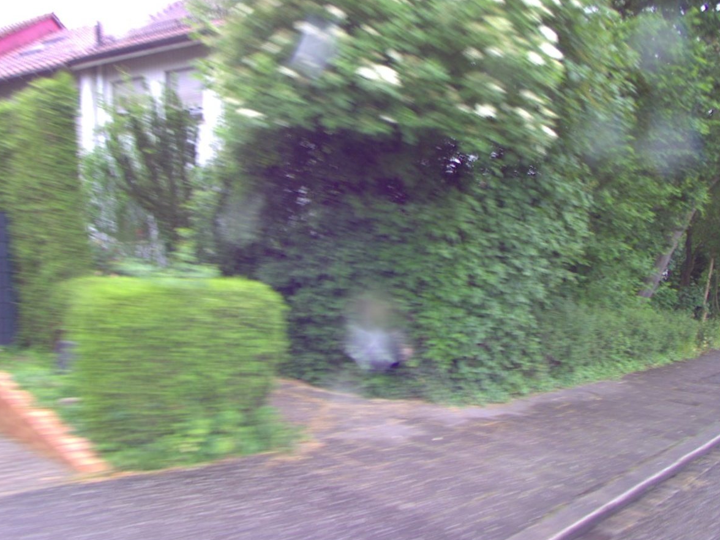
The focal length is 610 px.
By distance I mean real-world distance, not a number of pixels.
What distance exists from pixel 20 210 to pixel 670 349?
508 inches

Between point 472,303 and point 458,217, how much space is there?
1413mm

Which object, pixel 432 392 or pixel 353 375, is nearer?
pixel 432 392

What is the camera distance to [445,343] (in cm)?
700

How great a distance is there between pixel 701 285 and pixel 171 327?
19687mm

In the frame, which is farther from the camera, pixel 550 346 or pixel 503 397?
pixel 550 346

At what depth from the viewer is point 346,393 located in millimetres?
7404

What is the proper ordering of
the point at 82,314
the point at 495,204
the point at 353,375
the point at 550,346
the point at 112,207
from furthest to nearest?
the point at 112,207, the point at 550,346, the point at 353,375, the point at 495,204, the point at 82,314

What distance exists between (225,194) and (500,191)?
403 centimetres

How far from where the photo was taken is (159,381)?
438cm

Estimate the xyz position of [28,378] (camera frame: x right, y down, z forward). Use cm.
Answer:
(-310, 97, 535)

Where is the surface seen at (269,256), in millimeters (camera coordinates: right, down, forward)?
(-1246, -174, 8277)

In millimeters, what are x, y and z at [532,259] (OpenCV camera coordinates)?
(2025, -106, 7499)

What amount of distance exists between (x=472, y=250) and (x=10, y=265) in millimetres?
6128

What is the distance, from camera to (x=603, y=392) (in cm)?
873

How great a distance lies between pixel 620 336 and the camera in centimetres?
1097

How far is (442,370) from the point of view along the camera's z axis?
722 centimetres

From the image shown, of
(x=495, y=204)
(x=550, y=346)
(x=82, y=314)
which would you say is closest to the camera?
(x=82, y=314)

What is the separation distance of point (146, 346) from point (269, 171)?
4081 mm

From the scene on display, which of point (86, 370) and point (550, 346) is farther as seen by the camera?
point (550, 346)

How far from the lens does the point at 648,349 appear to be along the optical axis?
39.9ft

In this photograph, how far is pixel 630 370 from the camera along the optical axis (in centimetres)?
1102

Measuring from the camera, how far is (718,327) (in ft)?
65.7
